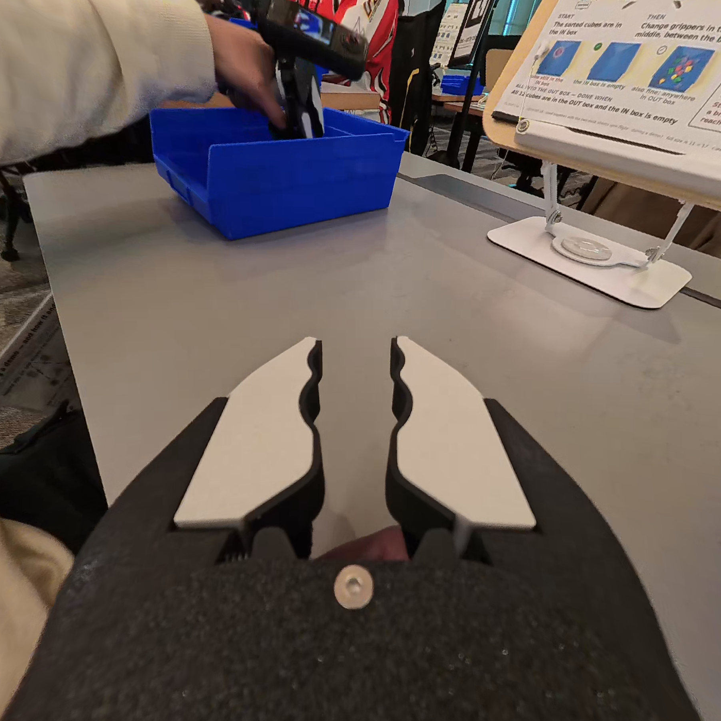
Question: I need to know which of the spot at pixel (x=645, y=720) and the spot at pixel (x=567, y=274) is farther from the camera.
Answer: The spot at pixel (x=567, y=274).

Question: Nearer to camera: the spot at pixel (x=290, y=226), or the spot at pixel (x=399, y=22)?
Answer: The spot at pixel (x=290, y=226).

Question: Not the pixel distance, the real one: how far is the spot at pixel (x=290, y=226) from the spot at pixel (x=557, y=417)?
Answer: 378 mm.

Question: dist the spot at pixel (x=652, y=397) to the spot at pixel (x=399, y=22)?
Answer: 1777 mm.

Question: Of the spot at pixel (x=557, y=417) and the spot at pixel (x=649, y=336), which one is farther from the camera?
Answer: The spot at pixel (x=649, y=336).

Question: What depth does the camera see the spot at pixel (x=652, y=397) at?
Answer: 258 mm.

